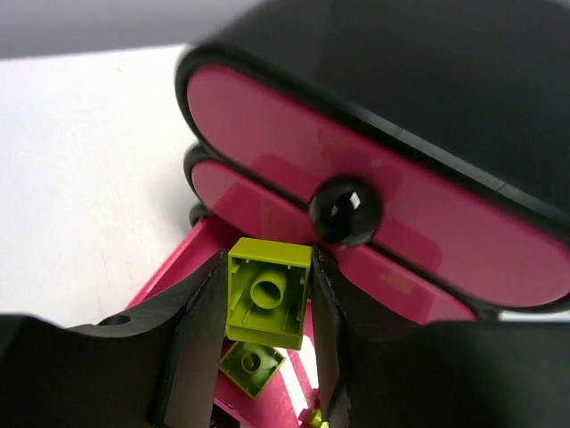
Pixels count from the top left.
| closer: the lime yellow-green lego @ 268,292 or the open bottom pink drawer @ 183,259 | the lime yellow-green lego |
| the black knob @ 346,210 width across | 28 millimetres |
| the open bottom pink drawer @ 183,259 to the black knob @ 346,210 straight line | 149 millimetres |
